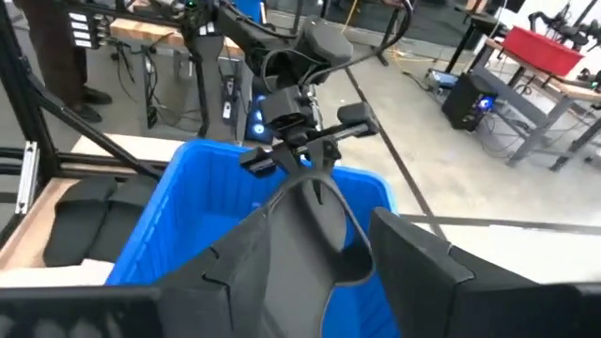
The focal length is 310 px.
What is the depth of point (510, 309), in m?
0.048
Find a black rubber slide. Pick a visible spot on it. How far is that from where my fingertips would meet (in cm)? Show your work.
Where the fingertips would meet: at (328, 219), depth ~ 10.9 cm
Black rubber slide: at (82, 206), depth ~ 63.8 cm
Forward = object depth - fingertip depth = 63.8 - 10.9 = 52.9 cm
Right of the fingertips ~ -46.5 cm
Down from the fingertips ~ 6.4 cm
Distance = sqrt(forward**2 + right**2 + down**2) = sqrt(52.9**2 + (-46.5)**2 + 6.4**2) = 70.7 cm
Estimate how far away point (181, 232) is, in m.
0.607
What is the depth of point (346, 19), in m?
4.712
